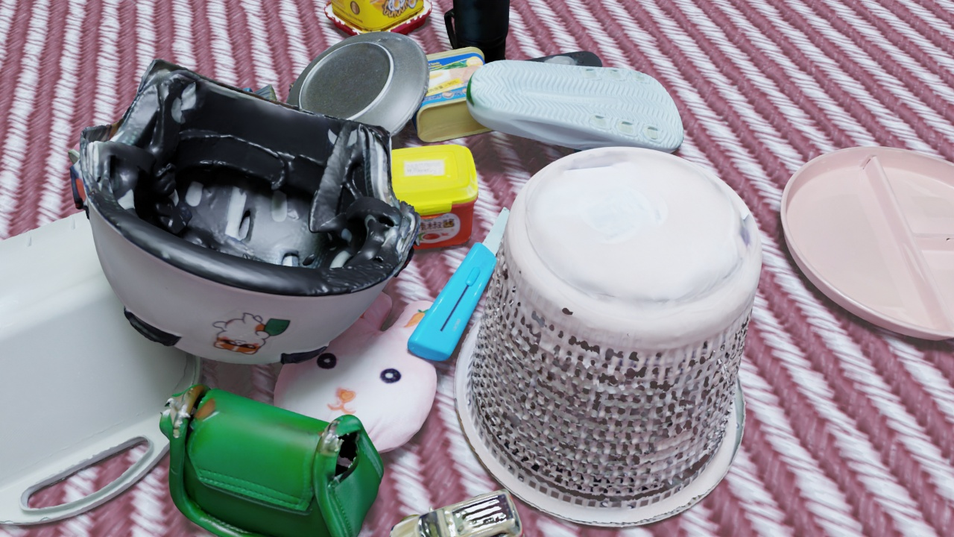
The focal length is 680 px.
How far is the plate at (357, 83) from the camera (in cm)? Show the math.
Endpoints: (305, 67), (422, 100)
Real size ≈ 13.1 cm
Apparent size = √((422 - 305)² + (100 - 67)²) = 122 px
Distance from the camera = focal length · real size / apparent size = 680 · 13.1 / 122 = 73.0 cm
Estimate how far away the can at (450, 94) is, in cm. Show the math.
Endpoints: (452, 49), (452, 139)
Real size ≈ 9.9 cm
Apparent size = 139 - 49 = 90 px
Distance from the camera = focal length · real size / apparent size = 680 · 9.9 / 90 = 74.8 cm
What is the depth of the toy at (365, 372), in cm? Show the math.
Endpoints: (277, 378), (437, 378)
Real size ≈ 12.6 cm
Apparent size = 437 - 277 = 160 px
Distance from the camera = focal length · real size / apparent size = 680 · 12.6 / 160 = 53.5 cm
